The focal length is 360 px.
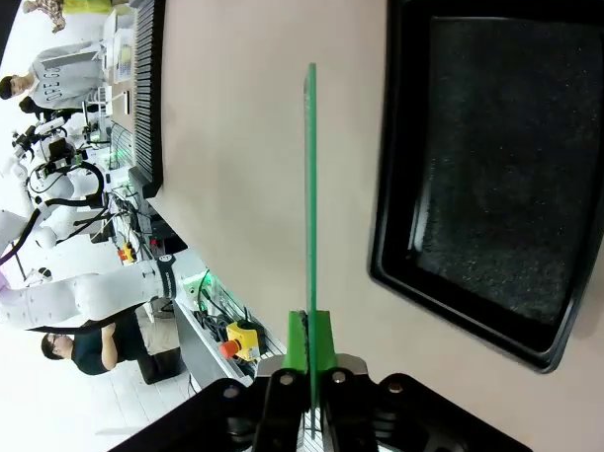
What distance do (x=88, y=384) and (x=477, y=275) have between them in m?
3.730

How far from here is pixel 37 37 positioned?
3253 mm

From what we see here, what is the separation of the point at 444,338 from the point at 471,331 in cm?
5.5

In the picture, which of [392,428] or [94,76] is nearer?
[392,428]

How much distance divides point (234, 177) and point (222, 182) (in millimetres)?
40

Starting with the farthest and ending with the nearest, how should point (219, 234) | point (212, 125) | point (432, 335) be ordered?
point (219, 234)
point (212, 125)
point (432, 335)

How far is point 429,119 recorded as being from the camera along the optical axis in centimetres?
20.1

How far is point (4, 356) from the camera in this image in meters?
2.798

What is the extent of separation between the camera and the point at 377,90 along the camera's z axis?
240 mm

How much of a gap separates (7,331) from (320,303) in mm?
4802

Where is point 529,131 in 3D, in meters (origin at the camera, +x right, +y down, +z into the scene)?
(0.114, -0.048, 0.150)

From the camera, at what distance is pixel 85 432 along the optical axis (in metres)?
2.291

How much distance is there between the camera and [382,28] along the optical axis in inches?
8.75

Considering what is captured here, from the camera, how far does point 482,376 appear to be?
0.204 metres

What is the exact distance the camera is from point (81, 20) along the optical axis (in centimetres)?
355.4

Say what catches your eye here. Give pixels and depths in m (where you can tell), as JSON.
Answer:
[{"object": "tray", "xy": [403, 138], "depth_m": 0.203}, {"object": "PCB", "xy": [310, 188]}]

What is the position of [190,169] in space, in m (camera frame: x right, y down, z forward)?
(-0.190, -0.098, 0.583)

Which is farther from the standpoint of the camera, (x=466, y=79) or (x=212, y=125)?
(x=212, y=125)
